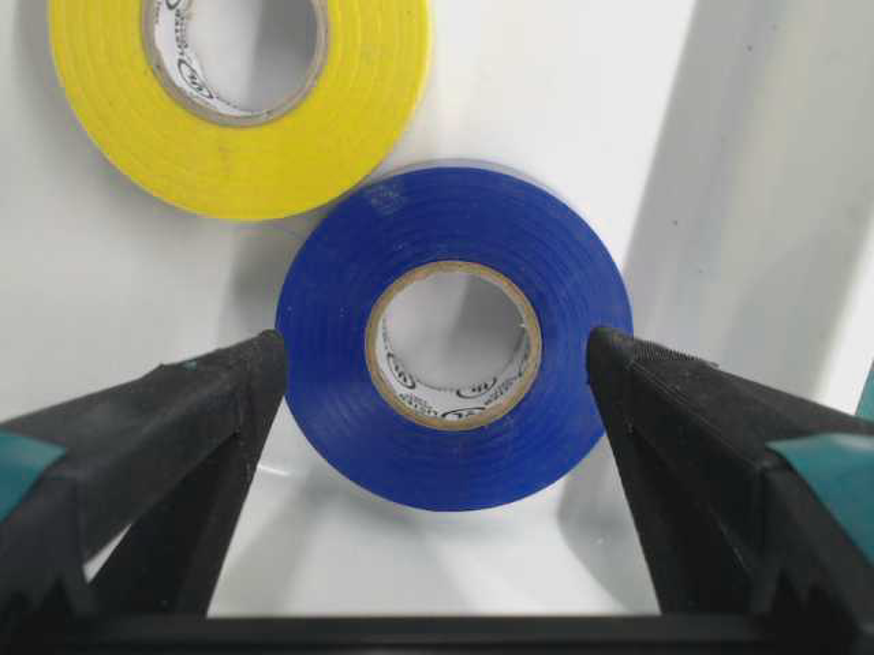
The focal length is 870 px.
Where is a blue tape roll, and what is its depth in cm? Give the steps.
Position in the image: (329, 343)
Edges: (401, 504), (496, 170)
Size in the image = sqrt((496 - 401)^2 + (504 - 170)^2) = 347 px
Physical size ≈ 7.3 cm
Distance = focal length * physical size / size in the image = 870 * 7.3 / 347 = 18.3 cm
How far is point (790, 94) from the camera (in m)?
0.171
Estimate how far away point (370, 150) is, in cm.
16.9
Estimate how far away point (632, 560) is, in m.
0.200
